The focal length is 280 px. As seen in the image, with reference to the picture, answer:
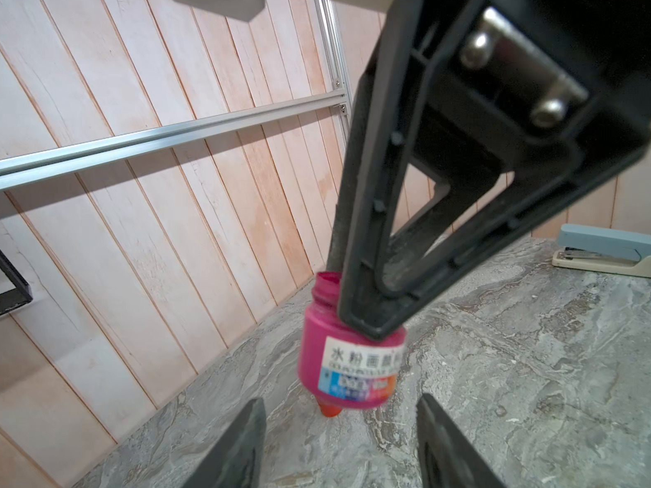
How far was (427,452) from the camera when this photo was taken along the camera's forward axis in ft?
0.25

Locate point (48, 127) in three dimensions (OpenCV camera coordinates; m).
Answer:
(-0.366, -0.145, 0.392)

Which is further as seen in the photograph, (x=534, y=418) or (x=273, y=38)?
(x=273, y=38)

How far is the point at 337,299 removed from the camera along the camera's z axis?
0.09 m

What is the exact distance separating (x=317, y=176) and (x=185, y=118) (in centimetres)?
31.5

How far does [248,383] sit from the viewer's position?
453mm

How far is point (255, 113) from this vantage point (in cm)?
56.1

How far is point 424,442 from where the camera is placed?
7.8 centimetres

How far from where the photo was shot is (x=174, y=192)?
0.50 metres

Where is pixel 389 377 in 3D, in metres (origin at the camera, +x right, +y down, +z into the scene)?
(0.021, 0.040, 0.087)

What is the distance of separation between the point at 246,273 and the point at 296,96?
40.3 centimetres

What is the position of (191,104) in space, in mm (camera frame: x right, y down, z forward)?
(-235, -231, 512)

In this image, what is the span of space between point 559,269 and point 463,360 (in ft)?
0.84

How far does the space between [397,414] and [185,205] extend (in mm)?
460

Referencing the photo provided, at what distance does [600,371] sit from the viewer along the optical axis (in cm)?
29.8

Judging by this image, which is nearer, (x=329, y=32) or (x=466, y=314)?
(x=466, y=314)

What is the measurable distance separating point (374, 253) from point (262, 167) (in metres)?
0.58

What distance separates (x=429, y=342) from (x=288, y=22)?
2.268 feet

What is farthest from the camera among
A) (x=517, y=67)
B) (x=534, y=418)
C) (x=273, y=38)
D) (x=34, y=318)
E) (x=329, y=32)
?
(x=329, y=32)

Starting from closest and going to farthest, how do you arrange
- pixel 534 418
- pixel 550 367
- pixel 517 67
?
pixel 517 67, pixel 534 418, pixel 550 367

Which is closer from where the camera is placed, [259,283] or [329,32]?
[259,283]

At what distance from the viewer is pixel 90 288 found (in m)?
0.43

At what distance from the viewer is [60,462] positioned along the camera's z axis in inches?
15.87
